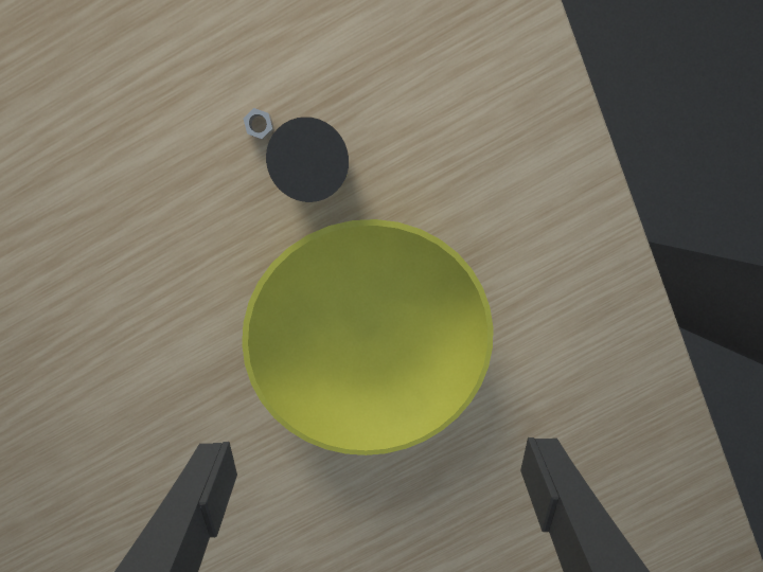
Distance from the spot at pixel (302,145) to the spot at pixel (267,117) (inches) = 2.0
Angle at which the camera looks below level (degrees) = 75
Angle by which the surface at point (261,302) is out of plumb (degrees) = 29
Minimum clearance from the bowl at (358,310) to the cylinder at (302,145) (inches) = 0.5
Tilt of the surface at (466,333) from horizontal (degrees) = 48
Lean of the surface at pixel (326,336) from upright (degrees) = 90
